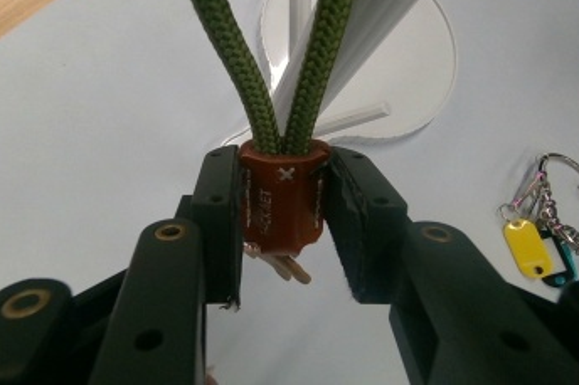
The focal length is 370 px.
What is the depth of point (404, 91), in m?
0.289
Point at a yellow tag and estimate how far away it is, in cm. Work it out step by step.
Pixel: (524, 241)
Edge pixels: (513, 220), (541, 276)
Span in the image = √((541 − 513)² + (276 − 220)²) = 63 px
Real span ≈ 4.9 cm
Depth = focal length × real span ÷ span in the image = 370 × 4.9 ÷ 63 = 28.8 cm
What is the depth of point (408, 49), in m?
0.298
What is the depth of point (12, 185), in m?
0.234
